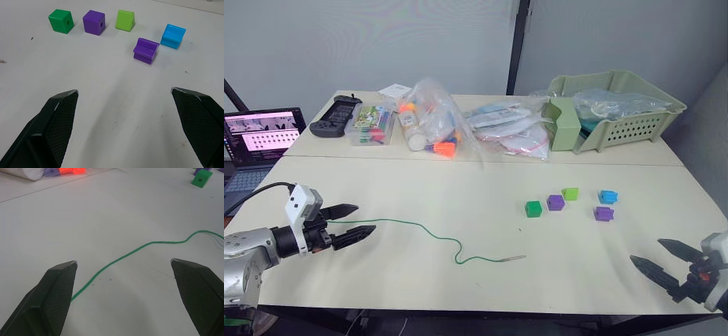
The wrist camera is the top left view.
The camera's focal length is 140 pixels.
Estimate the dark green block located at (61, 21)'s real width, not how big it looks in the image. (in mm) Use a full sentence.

Side to side, the width of the dark green block located at (61, 21) is about 38 mm.

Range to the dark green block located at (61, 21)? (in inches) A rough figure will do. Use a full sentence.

The z-distance from the camera to the dark green block located at (61, 21) is 9 in.

